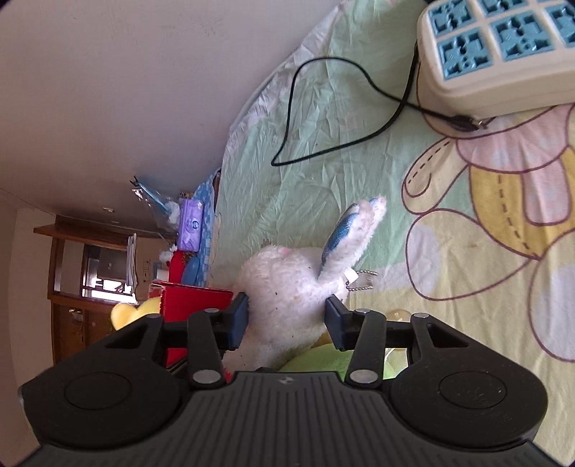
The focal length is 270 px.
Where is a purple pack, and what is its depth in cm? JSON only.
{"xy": [191, 224], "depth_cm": 72.9}
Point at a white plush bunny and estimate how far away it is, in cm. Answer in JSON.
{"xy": [288, 287], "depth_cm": 12.4}
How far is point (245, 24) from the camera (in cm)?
31.1
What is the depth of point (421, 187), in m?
0.159
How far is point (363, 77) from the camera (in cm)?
21.8
